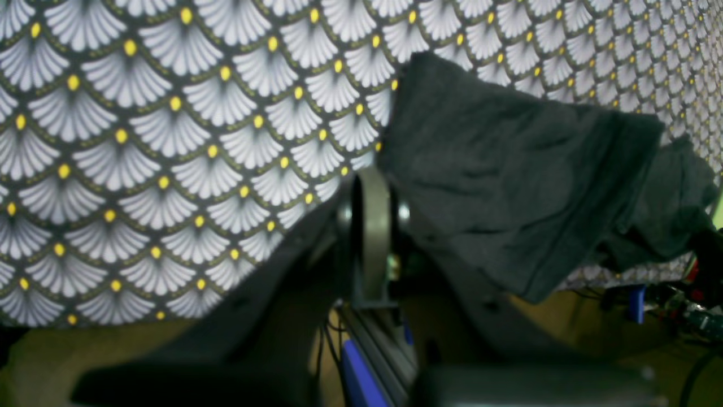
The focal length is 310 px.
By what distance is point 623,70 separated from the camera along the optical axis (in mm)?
271

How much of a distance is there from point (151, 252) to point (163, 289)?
0.074 feet

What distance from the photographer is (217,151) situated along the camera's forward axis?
0.160 metres

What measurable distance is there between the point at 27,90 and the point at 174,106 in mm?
54

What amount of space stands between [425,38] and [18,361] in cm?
123.5

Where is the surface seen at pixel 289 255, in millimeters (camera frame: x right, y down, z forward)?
(-20, 13, 79)

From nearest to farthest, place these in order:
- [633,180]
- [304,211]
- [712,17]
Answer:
[304,211] → [633,180] → [712,17]

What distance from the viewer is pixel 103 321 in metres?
0.159

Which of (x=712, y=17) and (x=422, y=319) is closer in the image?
(x=422, y=319)

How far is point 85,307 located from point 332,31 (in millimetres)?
192

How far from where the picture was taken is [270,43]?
0.508 feet

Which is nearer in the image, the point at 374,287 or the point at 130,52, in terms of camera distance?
the point at 374,287

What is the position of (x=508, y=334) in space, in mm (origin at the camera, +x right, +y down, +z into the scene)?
(26, 24, 57)

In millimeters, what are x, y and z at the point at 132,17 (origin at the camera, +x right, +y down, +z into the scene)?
(-102, -82, 132)

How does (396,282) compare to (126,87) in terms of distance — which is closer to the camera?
(396,282)

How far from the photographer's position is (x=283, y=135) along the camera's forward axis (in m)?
0.171

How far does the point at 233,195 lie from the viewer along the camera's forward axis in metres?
0.170

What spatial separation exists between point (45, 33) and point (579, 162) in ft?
1.067

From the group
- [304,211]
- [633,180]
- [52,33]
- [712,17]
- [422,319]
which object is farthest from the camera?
[712,17]

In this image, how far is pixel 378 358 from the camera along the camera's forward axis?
15.03 inches

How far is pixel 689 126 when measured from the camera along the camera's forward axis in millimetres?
348

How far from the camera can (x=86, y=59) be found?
0.130 m

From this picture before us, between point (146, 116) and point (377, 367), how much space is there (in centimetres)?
35.5
